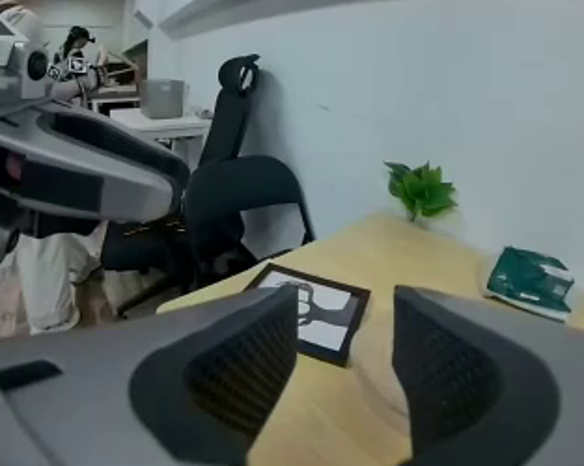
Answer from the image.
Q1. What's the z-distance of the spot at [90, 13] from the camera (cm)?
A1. 326.4

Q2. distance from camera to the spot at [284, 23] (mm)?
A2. 916

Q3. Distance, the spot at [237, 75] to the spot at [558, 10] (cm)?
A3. 107.6

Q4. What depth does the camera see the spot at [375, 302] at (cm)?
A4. 50.1

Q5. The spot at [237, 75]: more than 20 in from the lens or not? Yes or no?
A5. Yes.

